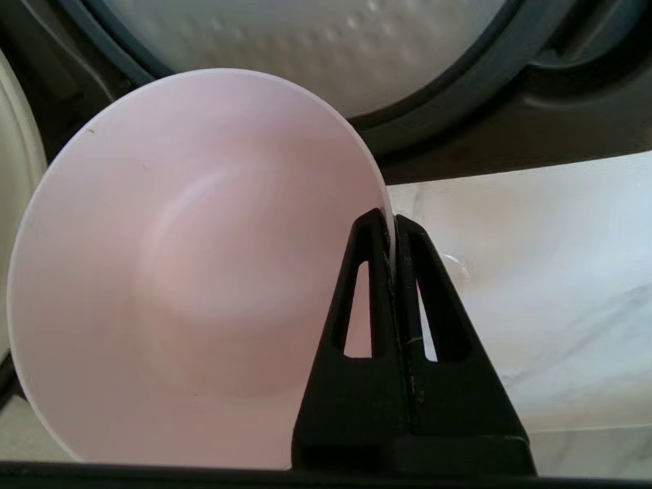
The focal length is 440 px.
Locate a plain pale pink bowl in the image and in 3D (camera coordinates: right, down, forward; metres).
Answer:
(195,272), at (-0.059, 0.013, 0.202)

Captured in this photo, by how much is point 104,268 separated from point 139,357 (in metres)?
0.041

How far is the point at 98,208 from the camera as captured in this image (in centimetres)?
18.6

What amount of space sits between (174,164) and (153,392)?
0.098m

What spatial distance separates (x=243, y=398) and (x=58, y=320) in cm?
8.0

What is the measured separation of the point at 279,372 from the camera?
0.632 ft

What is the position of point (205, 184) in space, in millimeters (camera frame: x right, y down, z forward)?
(-54, -27, 199)

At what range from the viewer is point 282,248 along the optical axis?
0.196 metres

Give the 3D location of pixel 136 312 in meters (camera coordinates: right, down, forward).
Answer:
(-0.084, 0.030, 0.199)

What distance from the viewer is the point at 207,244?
20.1 cm

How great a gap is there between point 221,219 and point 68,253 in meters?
0.062

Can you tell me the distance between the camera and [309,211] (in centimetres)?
19.0

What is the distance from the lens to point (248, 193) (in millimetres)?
196

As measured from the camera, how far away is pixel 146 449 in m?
0.164

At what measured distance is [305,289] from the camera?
19.2 cm
